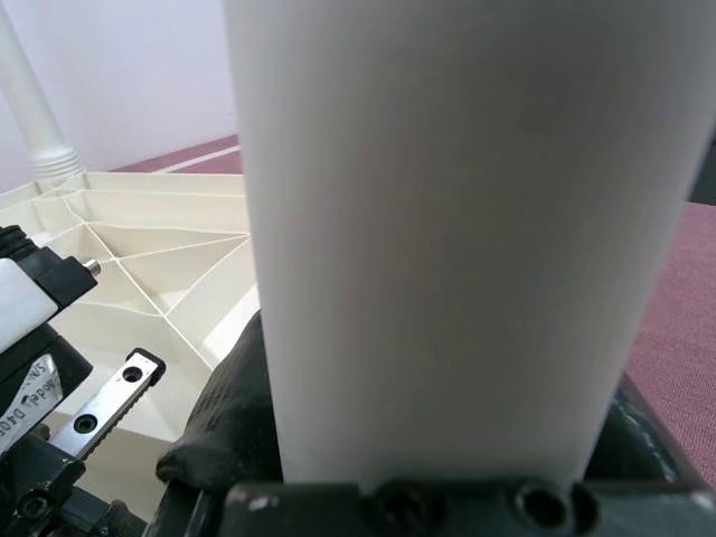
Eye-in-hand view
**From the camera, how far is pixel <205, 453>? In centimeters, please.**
Roughly 6.5 centimeters.

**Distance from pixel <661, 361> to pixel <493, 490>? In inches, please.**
Close to 8.3 inches.

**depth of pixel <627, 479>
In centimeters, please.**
Its depth is about 6.7 centimeters.

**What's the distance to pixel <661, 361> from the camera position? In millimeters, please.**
Roughly 225 millimeters from the viewpoint.

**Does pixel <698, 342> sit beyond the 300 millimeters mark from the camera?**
no

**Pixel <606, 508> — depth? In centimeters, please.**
Close to 5.5 centimeters.

